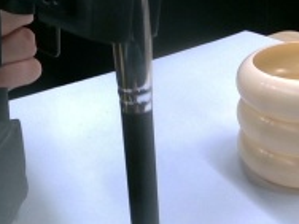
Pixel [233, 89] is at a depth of 18 in.
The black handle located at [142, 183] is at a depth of 5 in.
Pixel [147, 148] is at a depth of 5 in.
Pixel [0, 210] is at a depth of 3 in.
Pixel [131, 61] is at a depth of 4 in.
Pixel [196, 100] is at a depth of 17 in.
